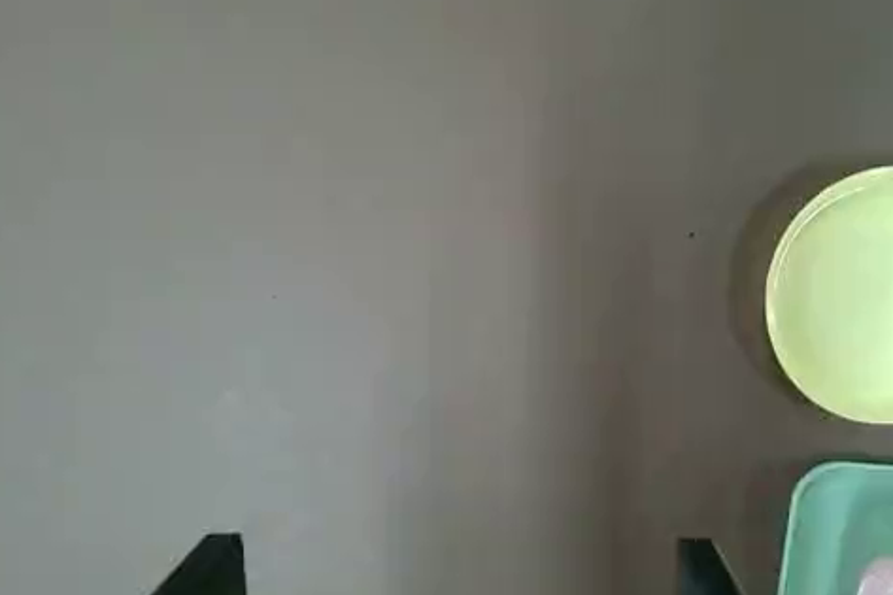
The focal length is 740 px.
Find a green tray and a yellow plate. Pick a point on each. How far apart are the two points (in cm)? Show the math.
Green tray: at (854, 512), depth ~ 55.1 cm
Yellow plate: at (892, 272), depth ~ 53.2 cm
Difference across the image ~ 18.2 cm
Depth difference = 55.1 - 53.2 = 1.9 cm
Total distance = sqrt(difference across the image**2 + depth difference**2) = sqrt(18.2**2 + 1.9**2) = 18.3 cm
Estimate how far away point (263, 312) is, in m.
0.519
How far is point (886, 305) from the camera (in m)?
0.535
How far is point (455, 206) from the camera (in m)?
0.517
